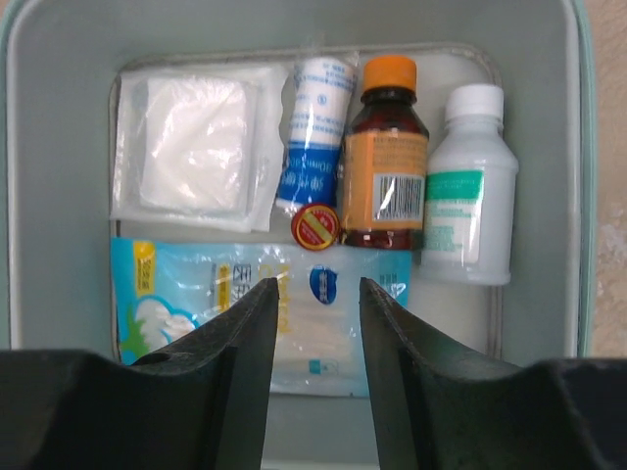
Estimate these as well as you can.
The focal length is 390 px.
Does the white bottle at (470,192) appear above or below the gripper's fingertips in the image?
above
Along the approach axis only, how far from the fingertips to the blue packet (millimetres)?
38 millimeters
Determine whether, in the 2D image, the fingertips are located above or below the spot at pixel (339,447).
above
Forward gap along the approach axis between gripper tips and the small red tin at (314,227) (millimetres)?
53 millimeters
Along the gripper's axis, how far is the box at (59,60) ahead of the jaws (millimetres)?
104 millimeters
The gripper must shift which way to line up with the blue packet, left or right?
left
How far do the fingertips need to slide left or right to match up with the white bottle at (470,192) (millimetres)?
right by 74 millimeters
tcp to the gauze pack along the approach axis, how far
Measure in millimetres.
104 millimeters
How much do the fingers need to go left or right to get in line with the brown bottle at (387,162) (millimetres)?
right by 34 millimeters
